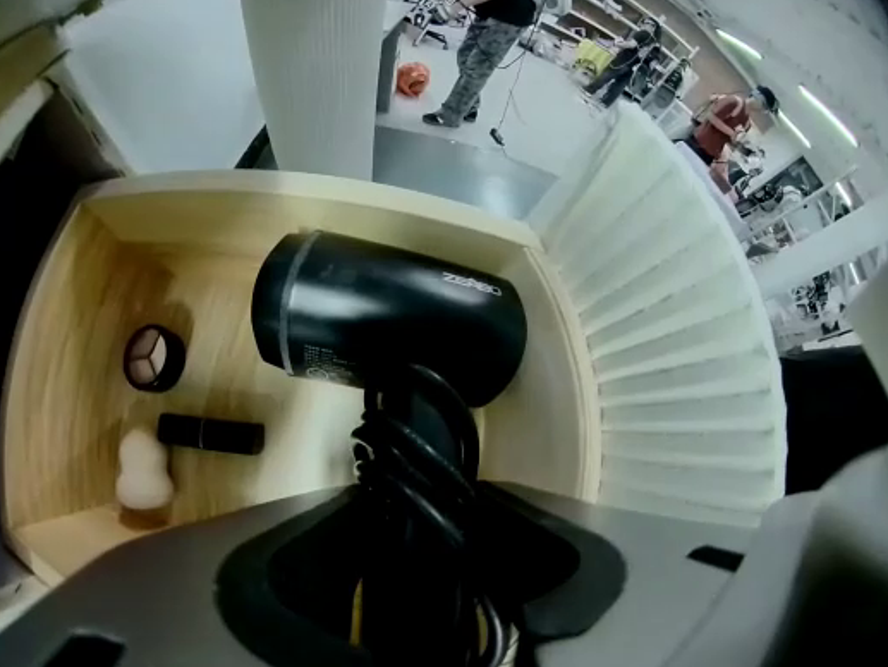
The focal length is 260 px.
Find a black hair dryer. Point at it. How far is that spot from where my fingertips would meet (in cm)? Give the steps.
Where the fingertips would meet: pixel (434, 480), depth ≈ 11.0 cm
Black hair dryer: pixel (383, 320), depth ≈ 10.7 cm
Ahead = object depth - fingertip depth = 10.7 - 11.0 = -0.3 cm
Right of the fingertips ≈ -2.2 cm
Down from the fingertips ≈ -7.0 cm
Total distance = sqrt(ahead^2 + right^2 + down^2) = sqrt((-0.3)^2 + (-2.2)^2 + (-7.0)^2) = 7.3 cm
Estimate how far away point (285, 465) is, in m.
0.161
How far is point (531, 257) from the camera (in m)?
0.120
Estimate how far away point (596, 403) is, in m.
0.109
